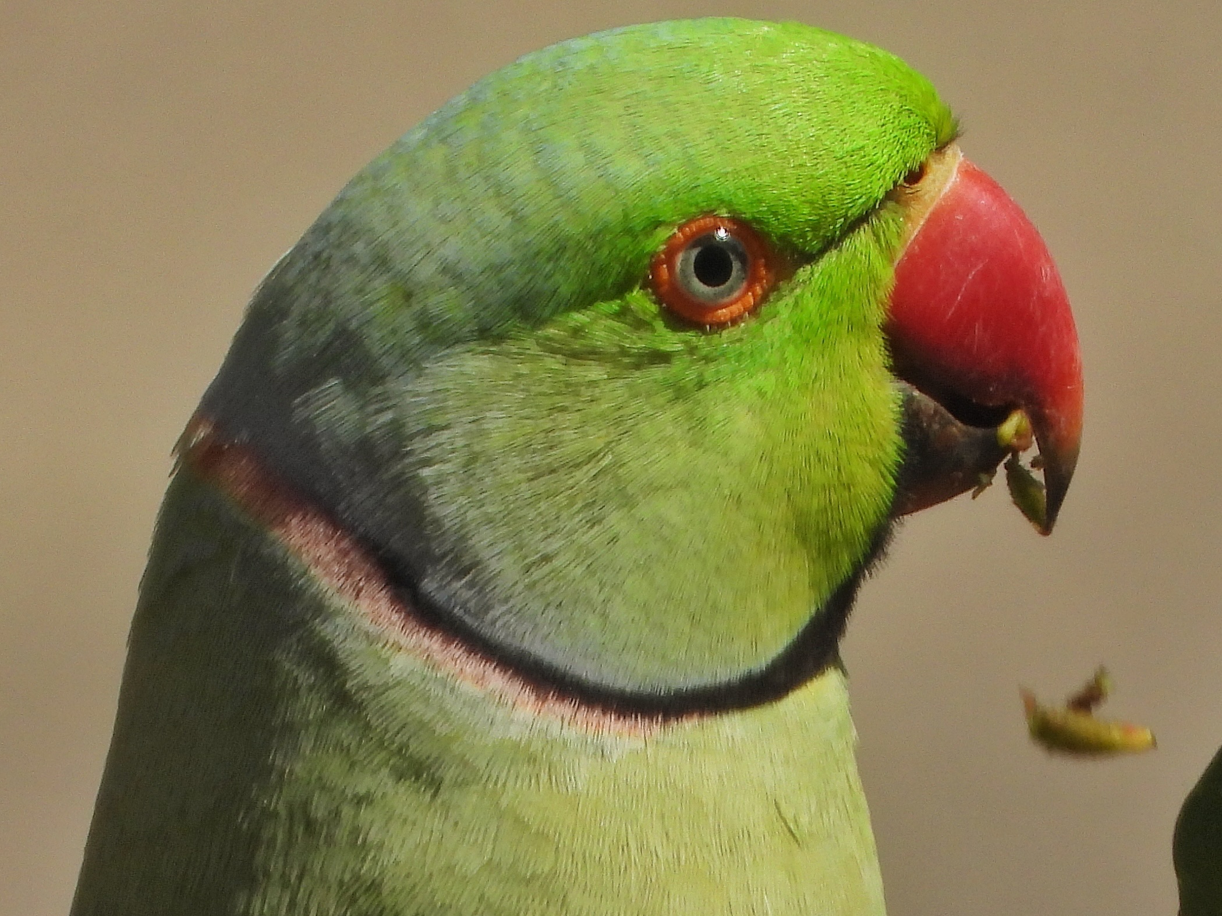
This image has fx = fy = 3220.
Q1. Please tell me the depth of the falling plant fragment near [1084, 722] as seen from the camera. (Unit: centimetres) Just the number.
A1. 25.3

